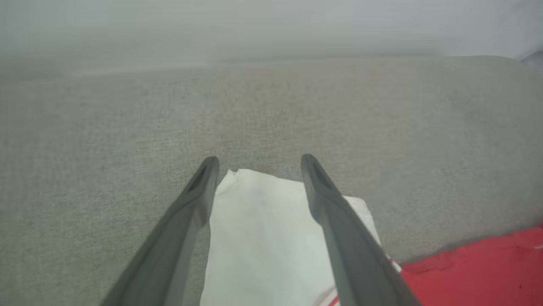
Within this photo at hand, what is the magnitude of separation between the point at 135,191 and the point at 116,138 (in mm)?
52

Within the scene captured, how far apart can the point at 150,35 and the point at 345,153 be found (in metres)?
0.36

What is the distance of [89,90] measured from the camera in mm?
196

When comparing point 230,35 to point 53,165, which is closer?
point 53,165

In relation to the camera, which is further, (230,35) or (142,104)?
(230,35)

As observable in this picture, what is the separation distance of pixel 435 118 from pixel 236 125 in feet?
0.84

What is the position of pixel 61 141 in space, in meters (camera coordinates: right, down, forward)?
(-0.179, -0.003, 0.172)

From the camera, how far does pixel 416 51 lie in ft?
1.71

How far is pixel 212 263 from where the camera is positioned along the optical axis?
0.520 feet

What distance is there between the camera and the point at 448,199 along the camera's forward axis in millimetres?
223

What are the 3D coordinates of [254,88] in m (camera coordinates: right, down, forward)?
(-0.018, -0.064, 0.232)

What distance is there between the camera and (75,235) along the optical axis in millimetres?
148

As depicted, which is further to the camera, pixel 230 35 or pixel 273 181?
pixel 230 35

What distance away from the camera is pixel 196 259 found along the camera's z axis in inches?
6.18

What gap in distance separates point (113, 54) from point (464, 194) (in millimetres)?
552

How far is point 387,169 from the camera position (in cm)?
22.1

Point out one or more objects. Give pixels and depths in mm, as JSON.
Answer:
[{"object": "white sleeve", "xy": [263, 221], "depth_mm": 177}]

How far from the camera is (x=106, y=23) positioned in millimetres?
313
